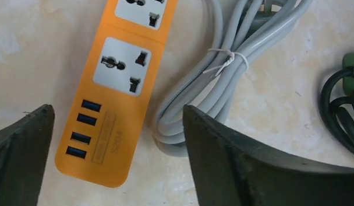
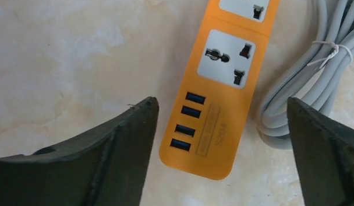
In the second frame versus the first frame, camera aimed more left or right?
left
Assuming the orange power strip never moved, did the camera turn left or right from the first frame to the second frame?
left
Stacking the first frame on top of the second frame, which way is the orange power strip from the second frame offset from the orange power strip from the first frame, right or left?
right
